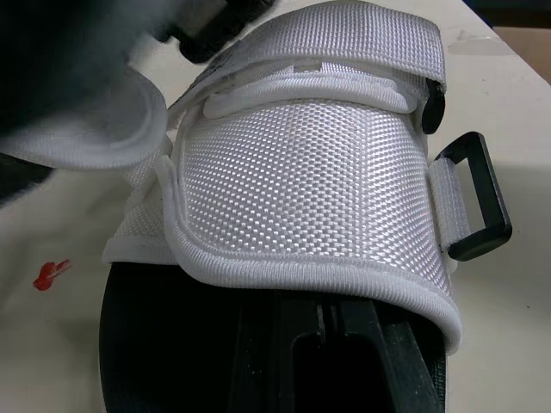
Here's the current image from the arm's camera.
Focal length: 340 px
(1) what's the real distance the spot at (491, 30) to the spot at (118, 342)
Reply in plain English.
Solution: Just about 39.1 cm.
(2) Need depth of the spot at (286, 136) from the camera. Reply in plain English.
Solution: The depth is 8.6 cm.
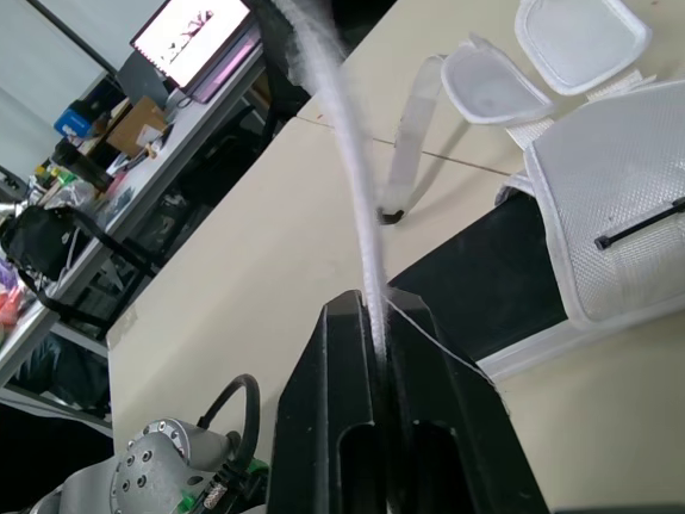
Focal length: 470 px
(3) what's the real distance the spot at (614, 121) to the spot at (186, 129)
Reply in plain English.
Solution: Just about 120.7 cm.
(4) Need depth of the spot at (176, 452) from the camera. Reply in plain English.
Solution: The depth is 24.3 cm.
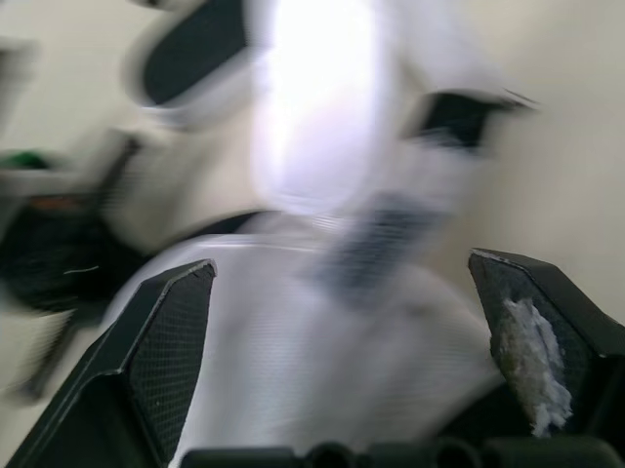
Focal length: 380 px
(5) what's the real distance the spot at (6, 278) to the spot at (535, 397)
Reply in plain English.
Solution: Just about 19.6 cm.
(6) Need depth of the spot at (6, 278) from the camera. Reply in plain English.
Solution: The depth is 16.0 cm.
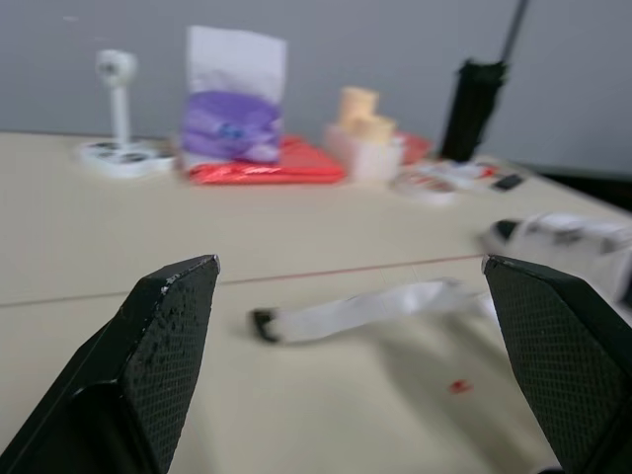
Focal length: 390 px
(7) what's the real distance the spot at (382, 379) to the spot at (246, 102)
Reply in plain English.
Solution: Just about 39.6 cm.
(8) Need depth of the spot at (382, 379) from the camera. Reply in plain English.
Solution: The depth is 21.9 cm.
